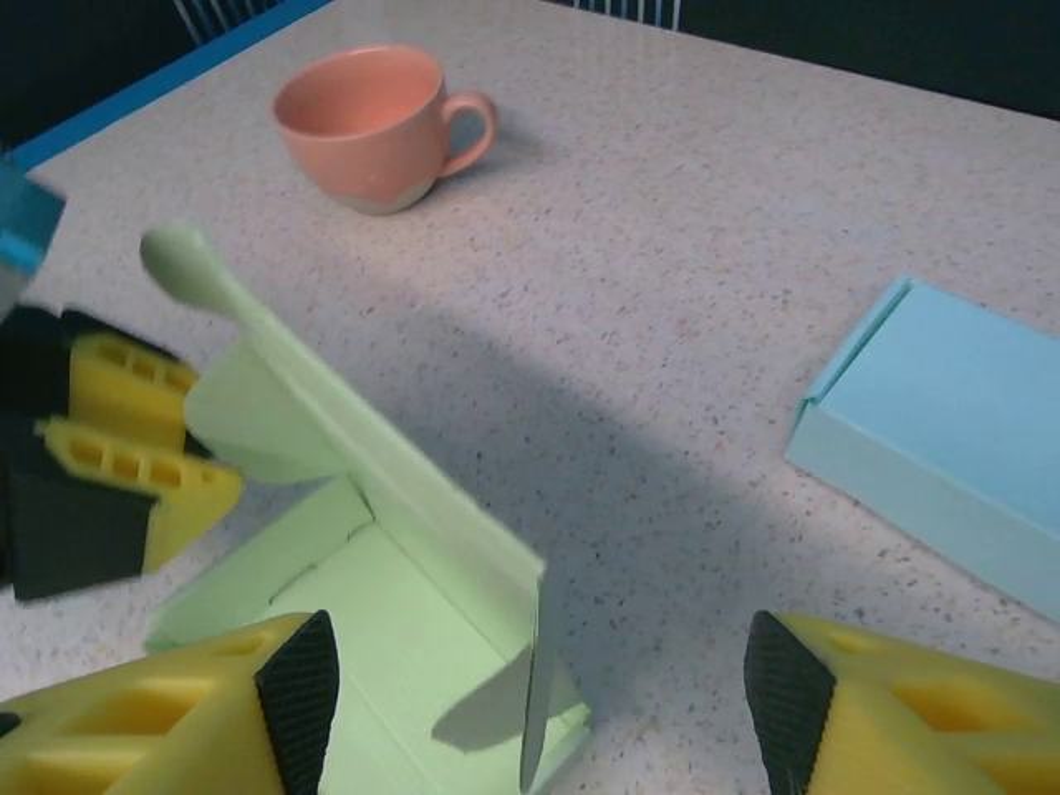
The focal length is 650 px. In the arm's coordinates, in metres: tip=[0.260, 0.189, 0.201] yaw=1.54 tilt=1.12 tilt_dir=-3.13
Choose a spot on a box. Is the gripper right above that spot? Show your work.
Box: at (414, 605)
Where the gripper would land: below the image
Error right in the image ≈ -0.075 m
Error up in the image ≈ 0.079 m
Image right, in the arm's axes = (cos(yaw), sin(yaw)) = (cos(1.54), sin(1.54)) = (0.031, 1.000)
Image up, in the arm's axes = (-sin(yaw), cos(yaw)) = (-1.000, 0.031)
Move = error right · image right + error up · image up = -0.075 · (0.031, 1.000) + 0.079 · (-1.000, 0.031) = (-0.081, -0.073) m
Goal = tip + move = (0.260, 0.189) + (-0.081, -0.073) = (0.179, 0.116) m
Distance to move = √((-0.081)² + (-0.073)²) = 0.109 m
Lined up (within 0.02 m)? 0.109 ≥ 0.02, so no
